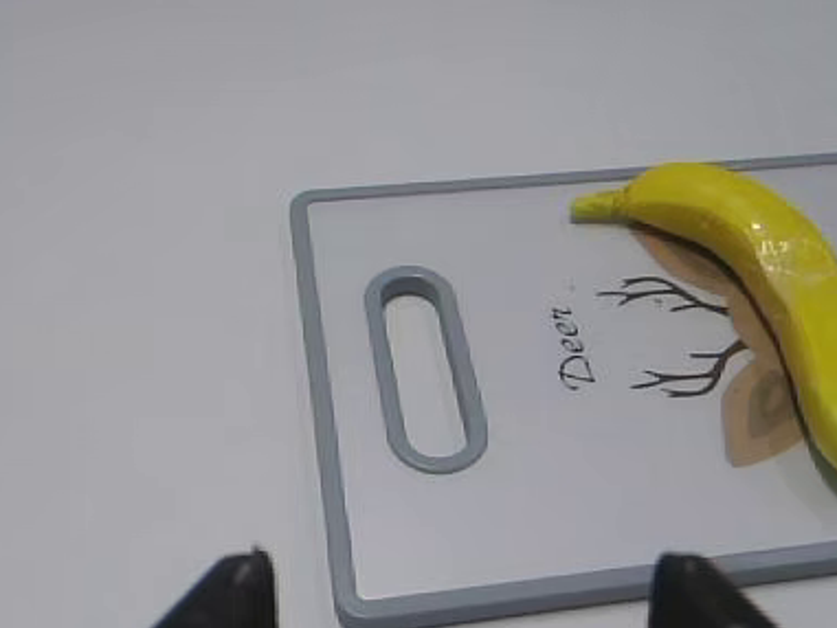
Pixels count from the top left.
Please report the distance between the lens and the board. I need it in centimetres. Approximately 43.5 centimeters
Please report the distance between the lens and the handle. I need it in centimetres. Approximately 47.7 centimeters
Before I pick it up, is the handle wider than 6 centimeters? Nope
